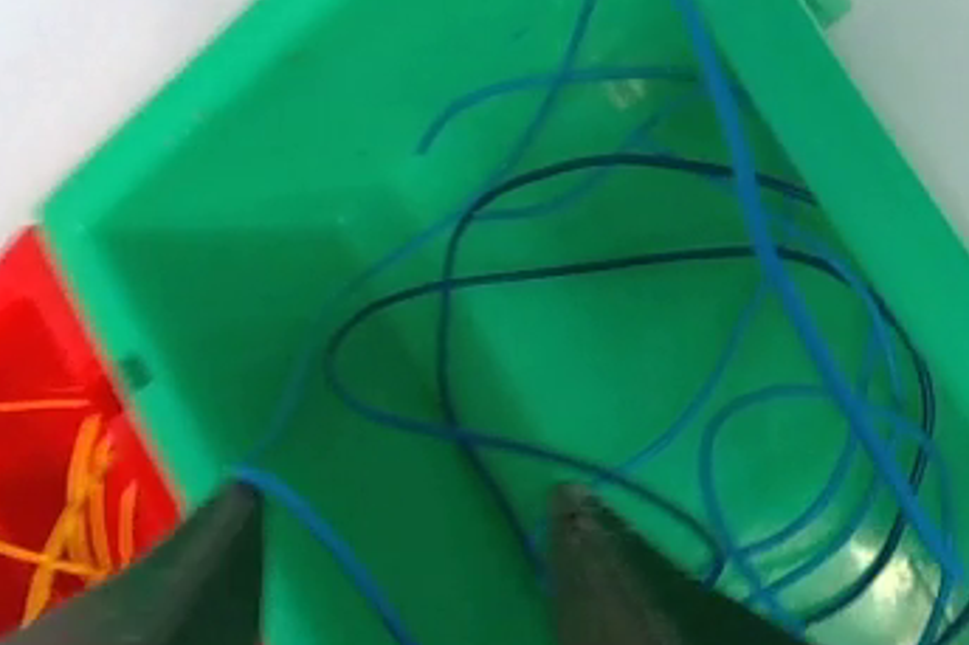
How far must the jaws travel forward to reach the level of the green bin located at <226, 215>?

73mm.

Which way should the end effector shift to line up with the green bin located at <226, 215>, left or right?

Left.

